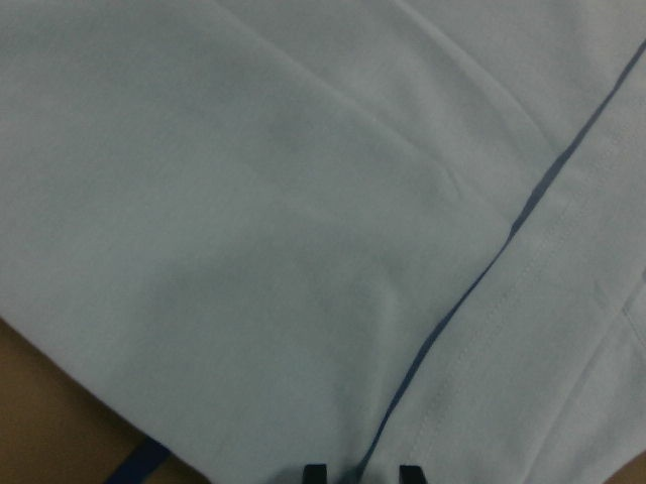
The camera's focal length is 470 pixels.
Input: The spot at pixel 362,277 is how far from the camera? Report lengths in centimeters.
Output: roughly 18.0 centimeters
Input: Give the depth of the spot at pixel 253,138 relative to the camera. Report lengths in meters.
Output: roughly 0.182 meters
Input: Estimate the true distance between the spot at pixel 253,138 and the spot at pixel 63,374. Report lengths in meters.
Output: roughly 0.107 meters
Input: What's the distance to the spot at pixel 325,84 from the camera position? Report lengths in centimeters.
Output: roughly 19.2 centimeters
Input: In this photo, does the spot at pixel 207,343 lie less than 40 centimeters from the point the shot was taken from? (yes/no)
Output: yes
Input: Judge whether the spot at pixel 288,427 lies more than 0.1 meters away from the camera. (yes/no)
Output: yes
